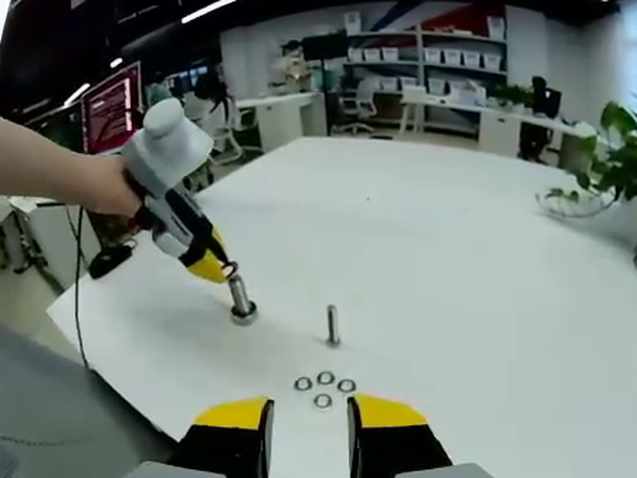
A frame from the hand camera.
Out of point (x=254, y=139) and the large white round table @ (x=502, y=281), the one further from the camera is point (x=254, y=139).
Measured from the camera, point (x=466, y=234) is 52 cm away.
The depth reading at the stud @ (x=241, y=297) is 36 cm.
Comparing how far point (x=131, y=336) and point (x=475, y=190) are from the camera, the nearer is point (x=131, y=336).
